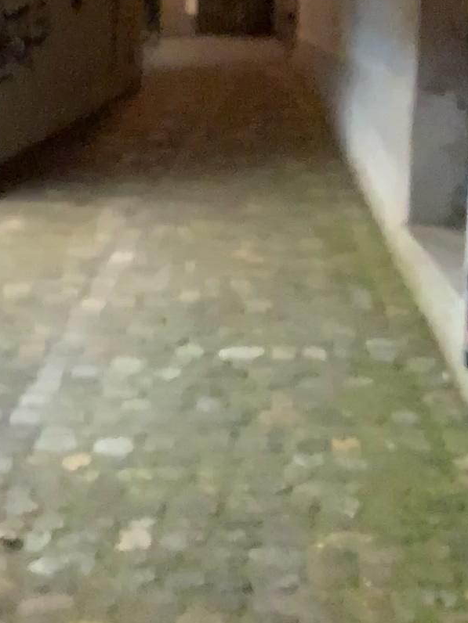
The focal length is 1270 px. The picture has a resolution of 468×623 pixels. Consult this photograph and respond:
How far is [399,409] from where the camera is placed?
3.24m

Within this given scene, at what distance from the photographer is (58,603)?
2.39 meters

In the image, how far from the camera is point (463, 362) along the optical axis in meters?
3.42

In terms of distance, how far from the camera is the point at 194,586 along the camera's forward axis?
2446 mm

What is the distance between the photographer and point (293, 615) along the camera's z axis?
235 cm

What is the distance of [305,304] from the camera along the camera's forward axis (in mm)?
3999

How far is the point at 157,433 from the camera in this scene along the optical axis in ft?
10.1
